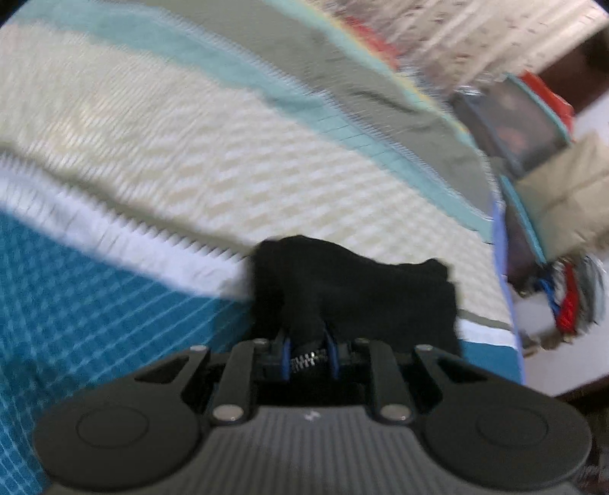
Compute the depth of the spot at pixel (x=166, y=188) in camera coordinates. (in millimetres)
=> 207 millimetres
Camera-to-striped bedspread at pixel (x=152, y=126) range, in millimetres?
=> 221 millimetres
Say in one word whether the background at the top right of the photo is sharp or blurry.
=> Blurry
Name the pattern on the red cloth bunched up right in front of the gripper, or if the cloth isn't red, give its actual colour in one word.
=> Black
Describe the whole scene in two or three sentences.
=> A black gripper at the bottom of the view is at a bunched-up piece of black fabric lying on a bed-like surface. The surface is covered with a textured cloth in bands of blue, white, cream, grey and pale teal. In the blurry background at the right there are a container, a beige cushion-like item and some colourful fabrics.
